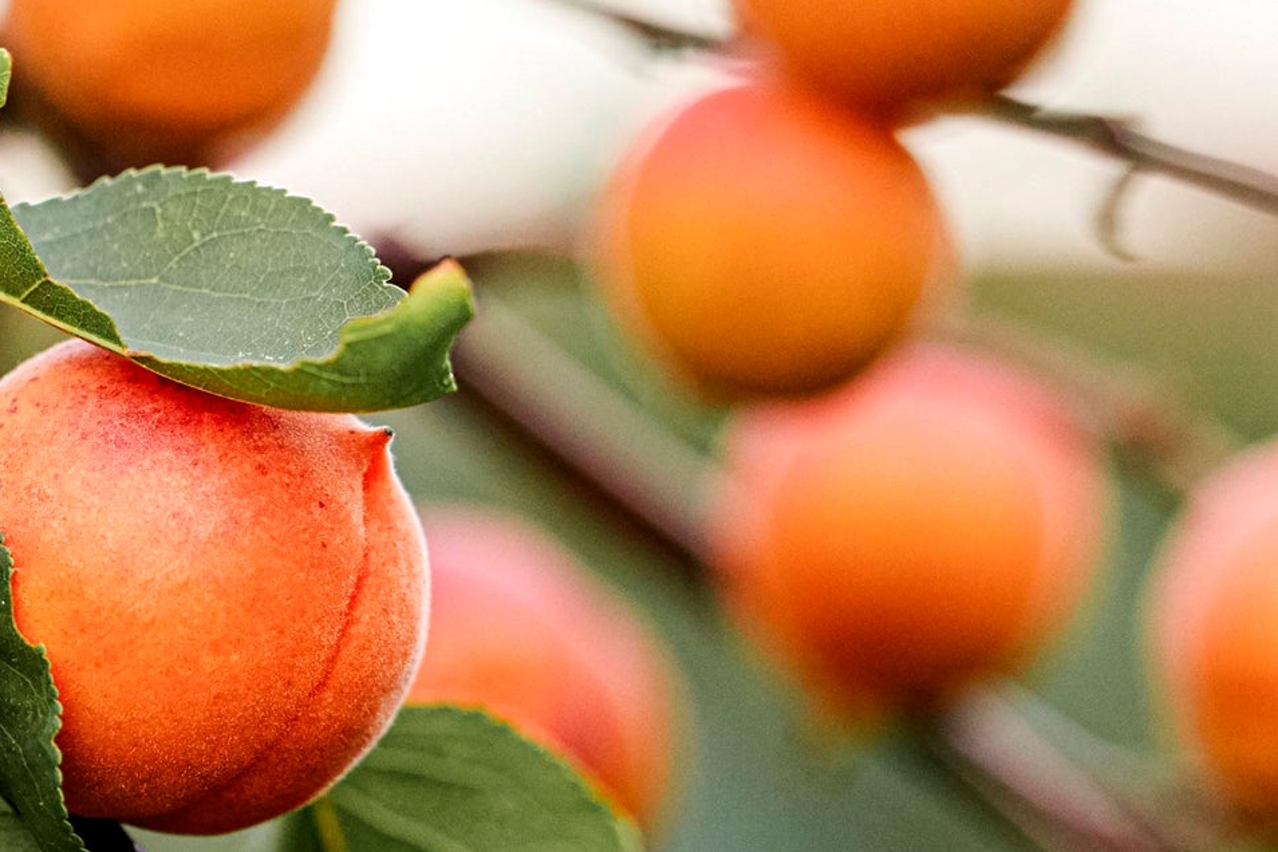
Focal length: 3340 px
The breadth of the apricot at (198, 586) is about 4.9 cm.
